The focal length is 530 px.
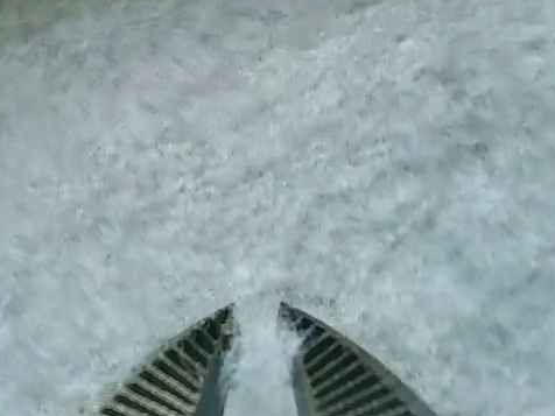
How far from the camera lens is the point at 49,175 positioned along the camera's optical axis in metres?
0.232

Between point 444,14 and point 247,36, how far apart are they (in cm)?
8.6

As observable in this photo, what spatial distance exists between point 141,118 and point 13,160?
0.063m

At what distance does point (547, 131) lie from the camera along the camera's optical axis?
0.188m

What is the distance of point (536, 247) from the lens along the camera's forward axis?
169 mm

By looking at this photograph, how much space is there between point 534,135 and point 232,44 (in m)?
0.135

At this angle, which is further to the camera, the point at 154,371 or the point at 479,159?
the point at 479,159

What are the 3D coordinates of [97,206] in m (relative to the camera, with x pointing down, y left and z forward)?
(0.000, 0.075, 0.217)

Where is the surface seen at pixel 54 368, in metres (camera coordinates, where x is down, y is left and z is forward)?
(0.058, 0.080, 0.186)

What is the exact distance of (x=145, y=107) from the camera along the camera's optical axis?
23.9cm

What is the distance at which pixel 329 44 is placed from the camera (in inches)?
9.15

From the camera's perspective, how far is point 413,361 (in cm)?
16.0

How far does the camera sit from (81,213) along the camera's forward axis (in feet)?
0.714

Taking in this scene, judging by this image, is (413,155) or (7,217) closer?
(413,155)

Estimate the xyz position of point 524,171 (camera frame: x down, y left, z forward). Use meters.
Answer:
(-0.012, -0.084, 0.182)

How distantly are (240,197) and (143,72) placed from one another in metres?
0.090

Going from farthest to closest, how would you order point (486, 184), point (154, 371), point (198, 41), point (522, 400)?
point (198, 41), point (486, 184), point (522, 400), point (154, 371)

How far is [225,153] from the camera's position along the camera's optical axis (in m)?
0.216

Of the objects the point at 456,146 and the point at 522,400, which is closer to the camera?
the point at 522,400

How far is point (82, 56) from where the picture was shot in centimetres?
26.7

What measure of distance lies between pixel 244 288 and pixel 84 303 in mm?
62

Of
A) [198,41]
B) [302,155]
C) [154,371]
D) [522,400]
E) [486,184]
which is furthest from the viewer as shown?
[198,41]
